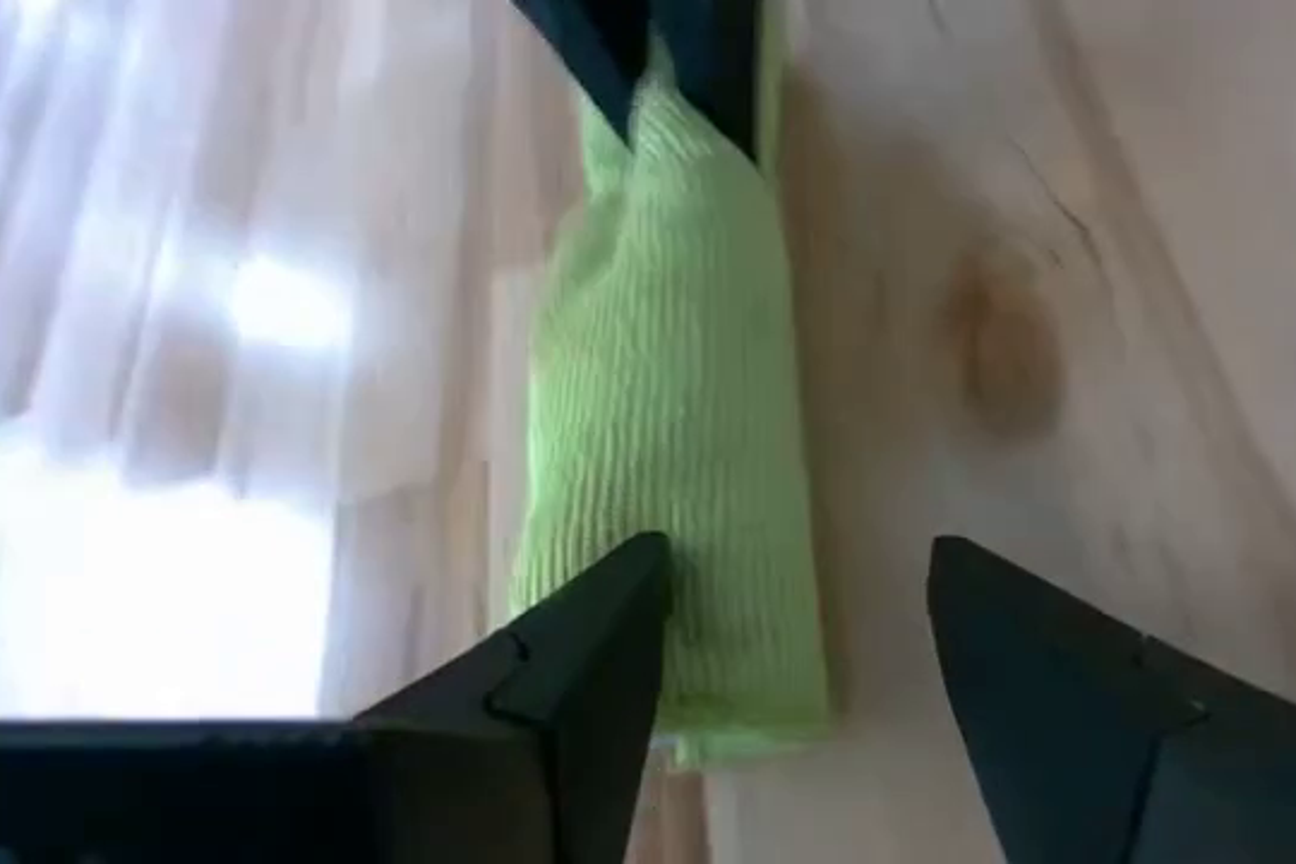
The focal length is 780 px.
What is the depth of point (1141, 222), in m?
0.124
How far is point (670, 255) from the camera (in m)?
0.123
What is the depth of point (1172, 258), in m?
0.120
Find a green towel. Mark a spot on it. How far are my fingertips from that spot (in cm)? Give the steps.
Where the fingertips would meet: pixel (815, 575), depth ~ 11.0 cm
Green towel: pixel (666, 394), depth ~ 11.7 cm
Forward = object depth - fingertip depth = 11.7 - 11.0 = 0.7 cm
Right of the fingertips ~ -2.2 cm
Down from the fingertips ~ -2.6 cm
Straight-line distance = sqrt(forward**2 + right**2 + down**2) = sqrt(0.7**2 + (-2.2)**2 + (-2.6)**2) = 3.5 cm
